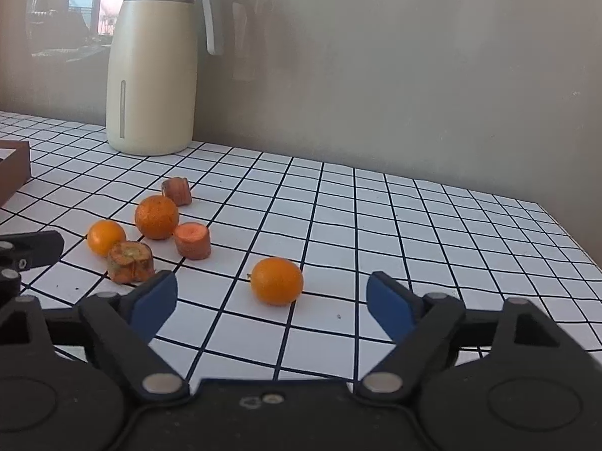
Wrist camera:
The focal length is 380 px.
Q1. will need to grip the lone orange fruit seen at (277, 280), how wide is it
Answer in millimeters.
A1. 37 mm

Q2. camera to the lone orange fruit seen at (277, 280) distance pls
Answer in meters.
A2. 0.249 m

